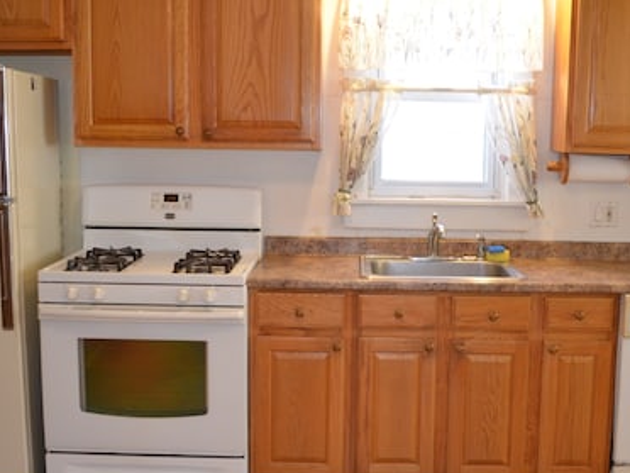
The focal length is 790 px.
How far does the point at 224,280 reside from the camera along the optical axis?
2.90 metres

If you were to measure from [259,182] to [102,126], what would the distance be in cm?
72

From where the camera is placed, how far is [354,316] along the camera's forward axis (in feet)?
9.75

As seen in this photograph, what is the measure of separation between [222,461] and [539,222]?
1708 millimetres

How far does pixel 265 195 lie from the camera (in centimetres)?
354

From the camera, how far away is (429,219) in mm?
3535

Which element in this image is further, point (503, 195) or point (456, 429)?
point (503, 195)

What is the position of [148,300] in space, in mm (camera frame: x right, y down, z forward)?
(-607, 235, 2909)

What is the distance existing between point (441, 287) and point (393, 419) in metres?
0.54

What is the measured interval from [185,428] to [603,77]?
211 cm

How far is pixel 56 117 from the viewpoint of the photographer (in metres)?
3.43

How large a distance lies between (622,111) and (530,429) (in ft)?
4.27

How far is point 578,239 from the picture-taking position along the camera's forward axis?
3.51 metres

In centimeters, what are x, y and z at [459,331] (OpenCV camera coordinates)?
(54, 36, 296)

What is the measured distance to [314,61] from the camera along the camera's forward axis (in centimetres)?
314

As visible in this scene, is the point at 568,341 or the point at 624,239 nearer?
the point at 568,341

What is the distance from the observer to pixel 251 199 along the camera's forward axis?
3409 mm

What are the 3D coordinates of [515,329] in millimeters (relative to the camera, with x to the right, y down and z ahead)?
(755, 350, 2952)

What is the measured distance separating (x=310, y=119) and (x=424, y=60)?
58cm

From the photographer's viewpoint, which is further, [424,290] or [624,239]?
[624,239]

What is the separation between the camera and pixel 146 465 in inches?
118
